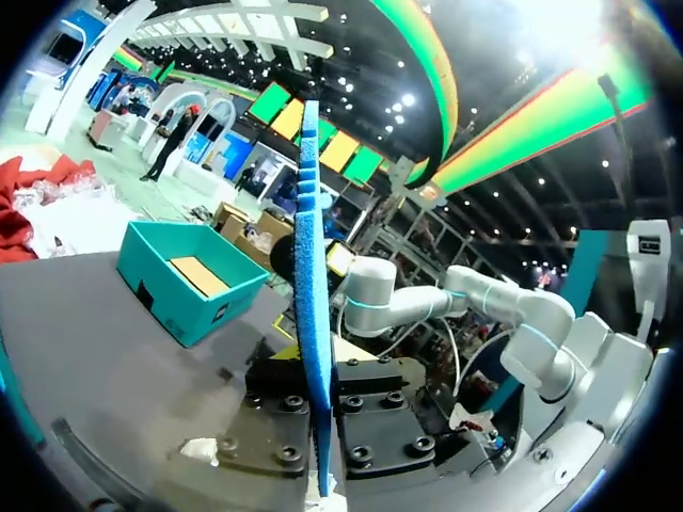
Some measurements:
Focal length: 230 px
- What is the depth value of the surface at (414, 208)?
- 2233 millimeters
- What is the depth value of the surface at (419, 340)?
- 2564 millimeters
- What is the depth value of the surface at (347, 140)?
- 6665 millimeters
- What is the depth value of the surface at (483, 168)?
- 4482 millimeters
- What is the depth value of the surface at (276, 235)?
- 3235 millimeters
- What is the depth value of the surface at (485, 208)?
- 6031 millimeters
